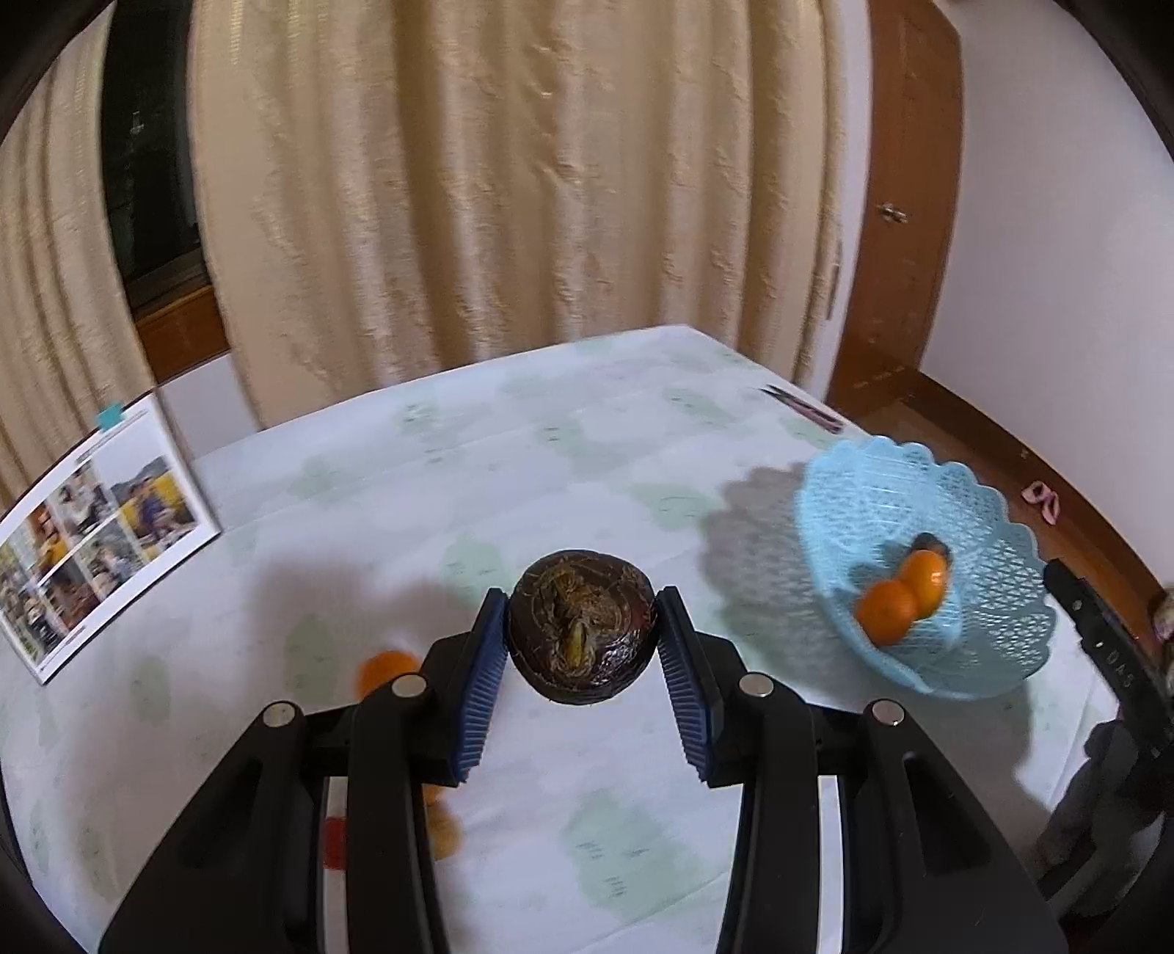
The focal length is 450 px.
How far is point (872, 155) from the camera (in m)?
0.92
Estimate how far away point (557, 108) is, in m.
0.46
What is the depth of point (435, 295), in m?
0.63
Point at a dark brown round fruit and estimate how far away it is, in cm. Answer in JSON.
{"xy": [580, 641], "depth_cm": 9.7}
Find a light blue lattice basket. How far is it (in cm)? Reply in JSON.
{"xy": [866, 498], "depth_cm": 29.5}
